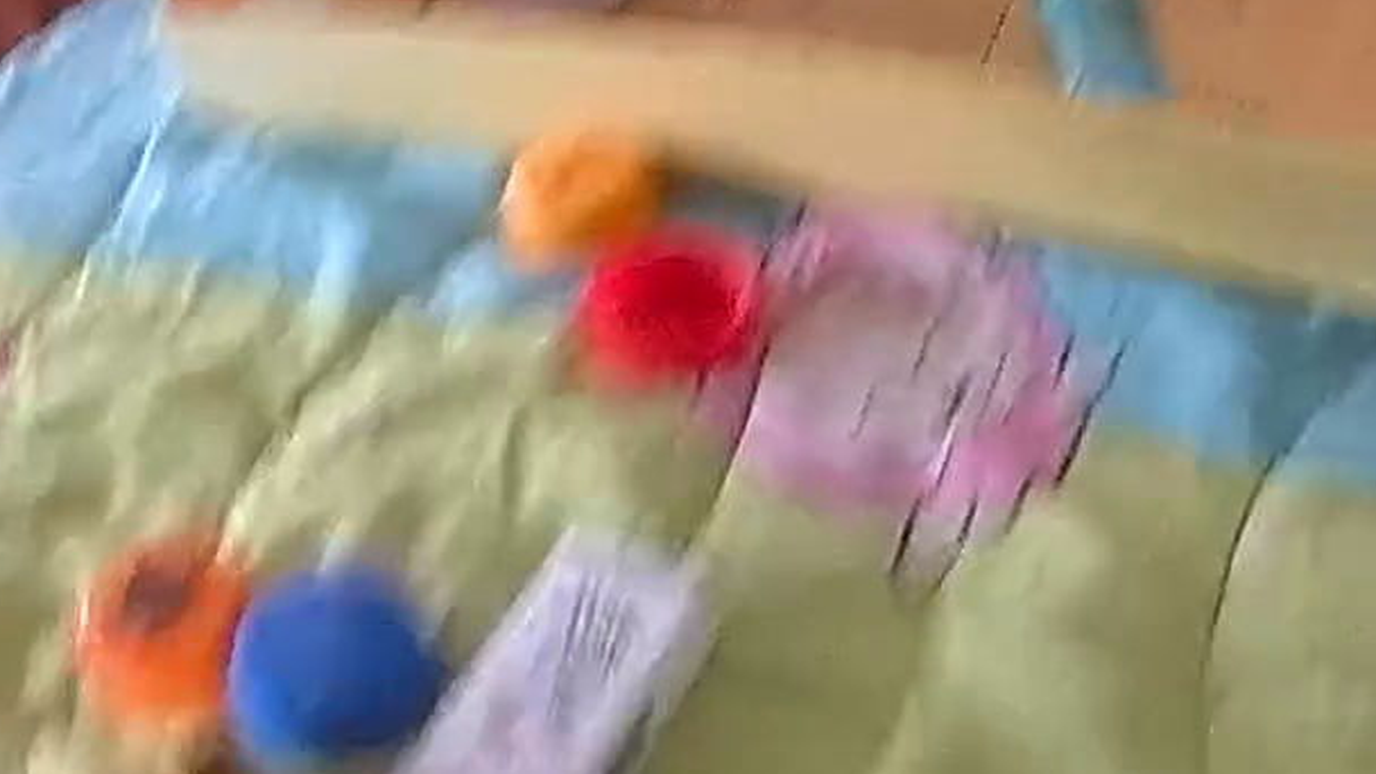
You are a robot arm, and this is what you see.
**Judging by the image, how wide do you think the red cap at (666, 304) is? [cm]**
About 3.1 cm

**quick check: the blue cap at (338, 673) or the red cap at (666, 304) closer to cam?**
The blue cap

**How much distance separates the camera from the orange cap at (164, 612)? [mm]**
About 197 mm

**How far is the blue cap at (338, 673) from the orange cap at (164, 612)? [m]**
About 0.034 m

